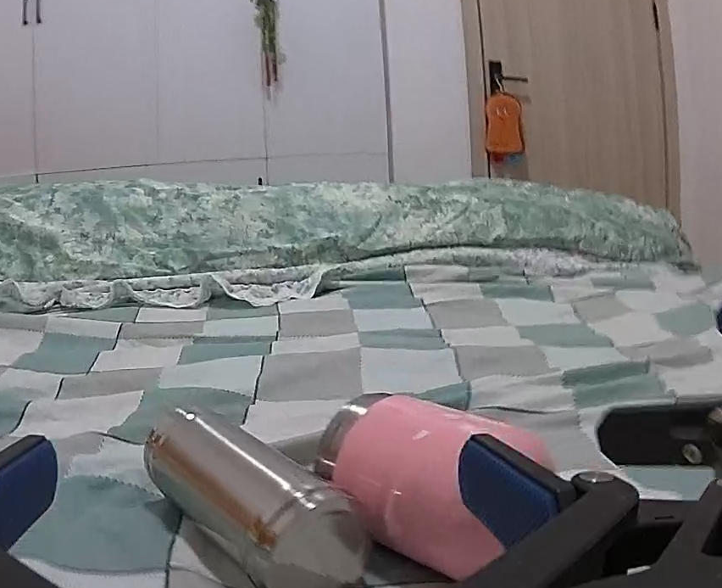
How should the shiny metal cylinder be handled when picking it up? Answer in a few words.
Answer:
Grip its sides firmly; it's smooth.
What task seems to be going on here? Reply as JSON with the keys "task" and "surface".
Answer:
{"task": "picking up a bottle or cup", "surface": "bed"}
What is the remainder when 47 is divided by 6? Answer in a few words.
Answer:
The remainder is 5.
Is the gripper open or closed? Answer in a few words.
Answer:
It is open.
Is it the pink cup near [419, 486] or point [576, 22] that's farther from the camera?
Answer:
That's point [576, 22].
Give the depth of point [469, 521] relative to the camera.
Answer:
27.0 centimetres or so.
What's farther from the viewpoint: point [473, 254] or the steel cup near [254, 503]?
Answer:
Looks like point [473, 254].
